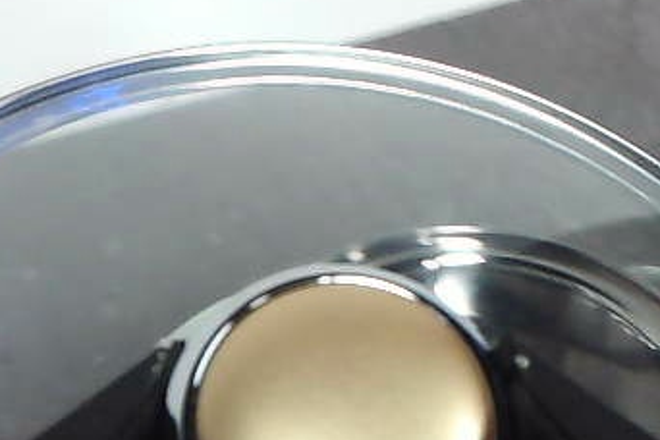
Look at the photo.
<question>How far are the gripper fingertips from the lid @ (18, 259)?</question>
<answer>Approximately 0.092 metres</answer>
